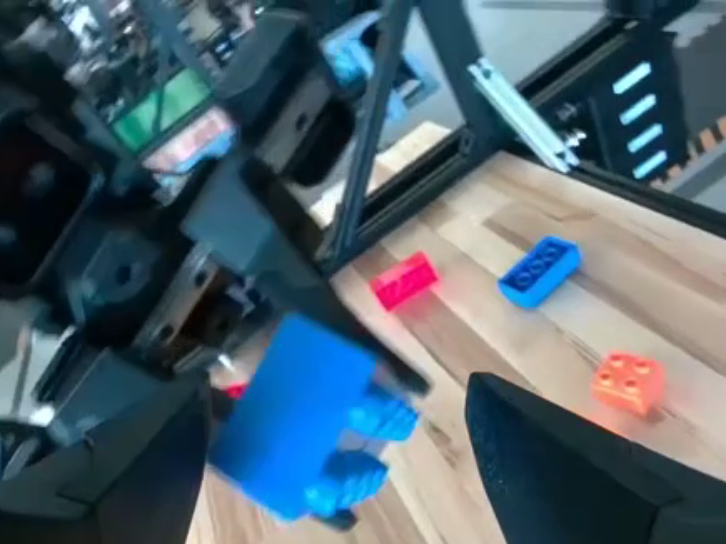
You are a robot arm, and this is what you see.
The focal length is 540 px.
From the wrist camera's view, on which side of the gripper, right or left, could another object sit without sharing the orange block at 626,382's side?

Left

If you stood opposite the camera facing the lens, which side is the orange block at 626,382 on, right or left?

Left

